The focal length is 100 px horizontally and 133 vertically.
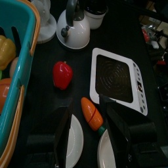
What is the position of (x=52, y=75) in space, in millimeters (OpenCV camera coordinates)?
(-81, -17, 265)

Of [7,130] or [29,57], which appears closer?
[7,130]

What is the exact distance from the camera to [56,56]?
1.061ft

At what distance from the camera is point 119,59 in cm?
34.2

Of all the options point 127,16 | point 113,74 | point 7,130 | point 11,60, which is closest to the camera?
point 7,130

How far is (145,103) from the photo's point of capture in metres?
0.297

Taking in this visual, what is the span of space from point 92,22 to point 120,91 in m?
0.234

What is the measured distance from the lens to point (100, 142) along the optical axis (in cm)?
21.8

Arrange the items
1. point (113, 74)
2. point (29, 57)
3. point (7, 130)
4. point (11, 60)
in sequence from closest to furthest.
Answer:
1. point (7, 130)
2. point (29, 57)
3. point (11, 60)
4. point (113, 74)

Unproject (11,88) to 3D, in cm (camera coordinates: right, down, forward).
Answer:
(-9.0, 0.3, 12.6)

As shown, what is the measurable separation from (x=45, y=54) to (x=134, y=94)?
28.5cm

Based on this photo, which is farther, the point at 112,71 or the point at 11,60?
the point at 112,71

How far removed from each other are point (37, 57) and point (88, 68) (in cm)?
15.6

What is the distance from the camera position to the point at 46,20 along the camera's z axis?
352 millimetres

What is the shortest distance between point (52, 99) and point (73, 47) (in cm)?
14.6

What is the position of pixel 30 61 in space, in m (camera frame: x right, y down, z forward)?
(-0.092, -0.030, 0.175)

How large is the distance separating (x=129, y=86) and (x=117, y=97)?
0.056 metres

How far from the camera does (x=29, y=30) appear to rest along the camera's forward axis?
0.178 meters

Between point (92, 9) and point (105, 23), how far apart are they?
0.320 feet

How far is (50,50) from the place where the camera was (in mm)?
330

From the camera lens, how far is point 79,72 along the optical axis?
0.317 meters

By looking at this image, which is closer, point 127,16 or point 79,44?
point 79,44

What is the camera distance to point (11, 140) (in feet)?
0.366
